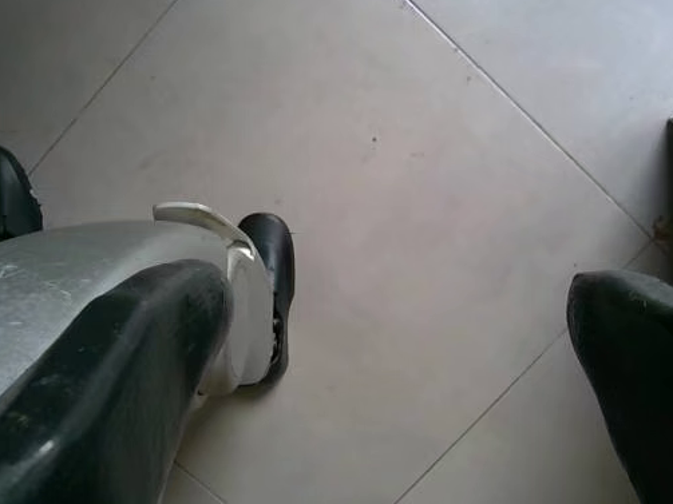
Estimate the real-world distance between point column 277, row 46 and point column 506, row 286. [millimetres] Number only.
378

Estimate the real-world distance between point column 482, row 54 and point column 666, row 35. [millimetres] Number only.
209

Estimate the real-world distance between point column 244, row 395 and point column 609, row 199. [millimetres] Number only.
484

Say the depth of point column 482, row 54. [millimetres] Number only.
601

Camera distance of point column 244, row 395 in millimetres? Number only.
639

